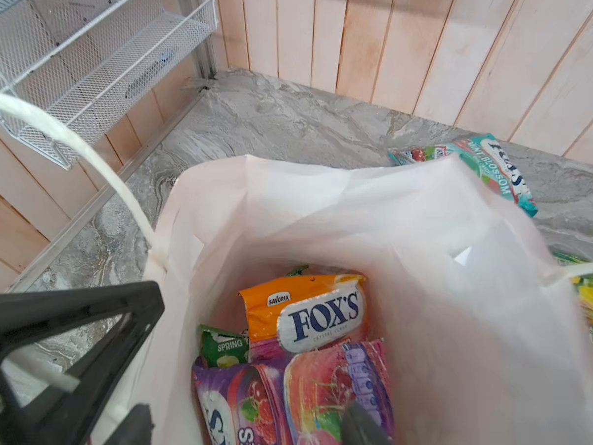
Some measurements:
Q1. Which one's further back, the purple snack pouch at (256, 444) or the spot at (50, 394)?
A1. the spot at (50, 394)

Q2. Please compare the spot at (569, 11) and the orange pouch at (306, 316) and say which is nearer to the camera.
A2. the orange pouch at (306, 316)

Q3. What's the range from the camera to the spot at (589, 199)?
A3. 508 millimeters

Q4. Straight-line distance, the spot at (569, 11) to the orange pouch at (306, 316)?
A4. 456 millimeters

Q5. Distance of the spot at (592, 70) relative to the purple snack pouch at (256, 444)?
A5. 577 millimeters

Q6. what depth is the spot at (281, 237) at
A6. 248 millimeters

